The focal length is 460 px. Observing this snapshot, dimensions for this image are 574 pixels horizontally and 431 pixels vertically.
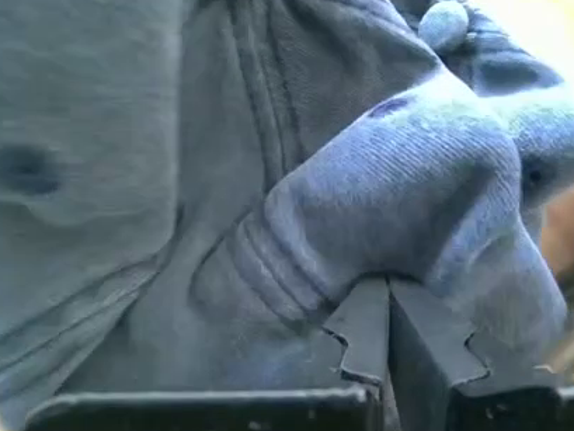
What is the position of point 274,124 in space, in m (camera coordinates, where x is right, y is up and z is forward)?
(-0.003, 0.027, 0.136)

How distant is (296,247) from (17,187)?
6.9cm

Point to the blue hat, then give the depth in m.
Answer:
(242,167), 0.136 m

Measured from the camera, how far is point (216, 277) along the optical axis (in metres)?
0.12

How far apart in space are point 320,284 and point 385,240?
1.8 centimetres

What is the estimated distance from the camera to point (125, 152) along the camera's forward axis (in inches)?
4.80

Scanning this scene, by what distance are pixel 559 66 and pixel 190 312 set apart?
0.15 meters

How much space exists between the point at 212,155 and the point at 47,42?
0.156 ft

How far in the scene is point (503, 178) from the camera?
8.9 centimetres

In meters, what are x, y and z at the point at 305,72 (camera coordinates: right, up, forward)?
(0.006, 0.043, 0.135)

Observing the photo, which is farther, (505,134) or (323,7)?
(323,7)

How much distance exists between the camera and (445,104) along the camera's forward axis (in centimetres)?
9.7

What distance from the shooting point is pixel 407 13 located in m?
0.14

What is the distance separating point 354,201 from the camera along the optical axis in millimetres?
97

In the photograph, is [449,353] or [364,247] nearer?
[449,353]

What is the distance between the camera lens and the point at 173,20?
0.389ft

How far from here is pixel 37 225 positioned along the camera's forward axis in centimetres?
12.2

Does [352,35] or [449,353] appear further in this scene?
[352,35]
